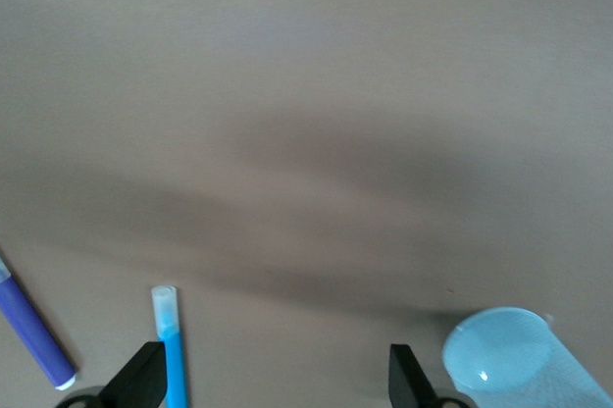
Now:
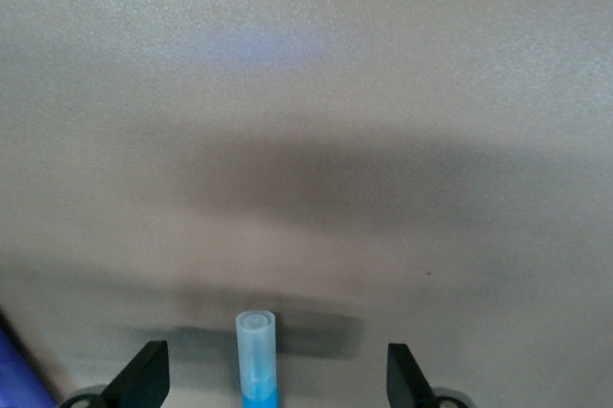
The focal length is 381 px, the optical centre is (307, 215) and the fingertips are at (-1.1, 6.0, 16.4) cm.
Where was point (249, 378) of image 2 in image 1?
[160, 324]
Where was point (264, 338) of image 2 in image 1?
[168, 302]
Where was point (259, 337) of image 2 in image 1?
[165, 301]
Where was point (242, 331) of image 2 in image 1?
[155, 297]
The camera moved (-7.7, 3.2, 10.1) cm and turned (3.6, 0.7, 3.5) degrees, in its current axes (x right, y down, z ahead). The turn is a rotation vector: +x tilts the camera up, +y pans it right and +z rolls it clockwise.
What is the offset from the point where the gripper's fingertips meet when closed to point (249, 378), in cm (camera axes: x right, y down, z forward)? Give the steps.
Match in image 1: (160, 324)
Lens distortion: small
Without the rotation = (160, 324) rotated by (-3.6, -0.7, -3.5) degrees = (159, 360)
Shift in x = 159 - 249 = -90 px
Pixels from centre = 159 - 307 = -148 px
Depth = (focal length * move right - pixels from centre * move ahead) / shift = (381 * (-7.7) - (-148) * 10.1) / (-90) = (-2933.7 - (-1494.8)) / (-90) = -1438.9 / (-90) = 16.0 cm
Right of the camera = (x - centre x) * depth / focal length = (249 - 307) * 16.0 / 381 = -2.4 cm
Down from the camera = (y - centre y) * depth / focal length = (378 - 215) * 16.0 / 381 = 6.8 cm
From the fingertips = (right, down, depth) - fingertips = (-2.4, 6.8, 16.0) - (-1.1, 6.0, 16.4) = (-1.3, 0.8, -0.4) cm
Between the fingers? yes
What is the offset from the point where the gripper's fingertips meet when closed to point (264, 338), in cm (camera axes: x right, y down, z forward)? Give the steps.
Match in image 1: (168, 302)
Lens distortion: small
Without the rotation = (168, 302) rotated by (-3.6, -0.7, -3.5) degrees = (167, 337)
Shift in x = 167 - 264 = -97 px
Pixels from centre = 167 - 307 = -140 px
Depth = (focal length * move right - pixels from centre * move ahead) / shift = (381 * (-7.7) - (-140) * 10.1) / (-97) = (-2933.7 - (-1414)) / (-97) = -1519.7 / (-97) = 15.7 cm
Right of the camera = (x - centre x) * depth / focal length = (264 - 307) * 15.7 / 381 = -1.8 cm
Down from the camera = (y - centre y) * depth / focal length = (338 - 215) * 15.7 / 381 = 5.1 cm
From the fingertips = (right, down, depth) - fingertips = (-1.8, 5.1, 15.7) - (-1.1, 6.0, 16.4) = (-0.7, -0.9, -0.7) cm
Between the fingers? yes
